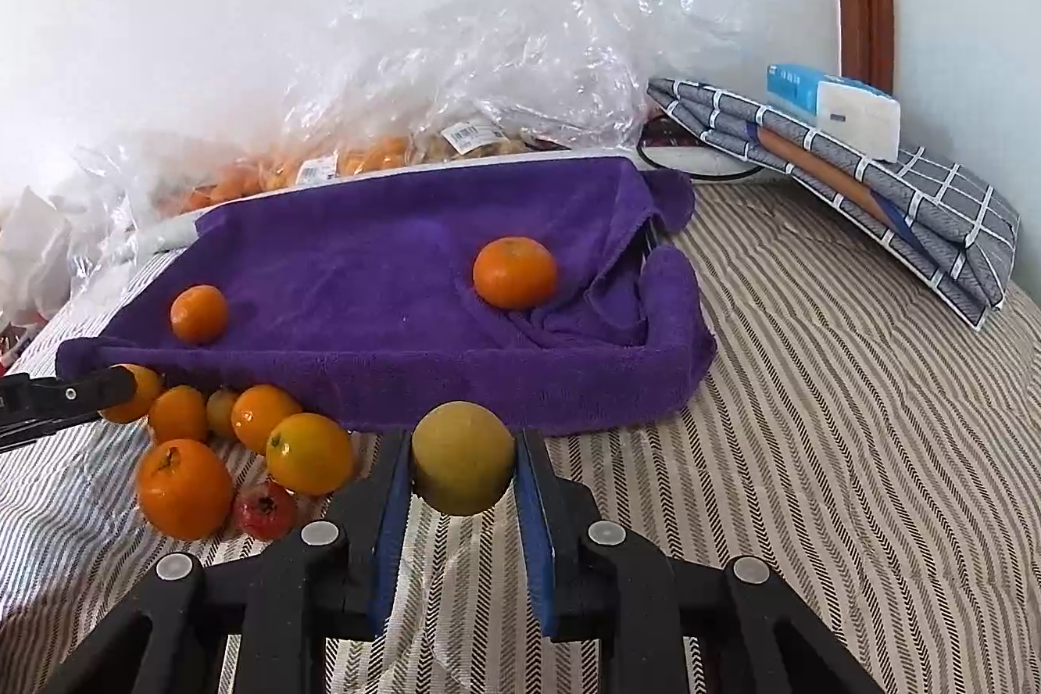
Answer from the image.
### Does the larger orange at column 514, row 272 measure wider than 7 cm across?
No.

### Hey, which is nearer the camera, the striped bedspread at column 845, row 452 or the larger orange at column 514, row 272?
The striped bedspread.

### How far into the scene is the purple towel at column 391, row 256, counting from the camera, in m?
Approximately 0.316 m.

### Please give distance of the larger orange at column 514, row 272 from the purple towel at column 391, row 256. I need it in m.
Approximately 0.115 m.

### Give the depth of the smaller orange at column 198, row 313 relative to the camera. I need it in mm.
Approximately 268 mm.

